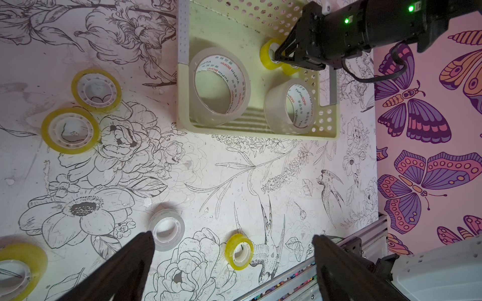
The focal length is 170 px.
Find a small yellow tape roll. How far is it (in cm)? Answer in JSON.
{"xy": [240, 248], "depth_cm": 30.0}
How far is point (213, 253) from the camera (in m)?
0.276
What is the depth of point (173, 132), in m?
0.248
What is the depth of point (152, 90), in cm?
23.5
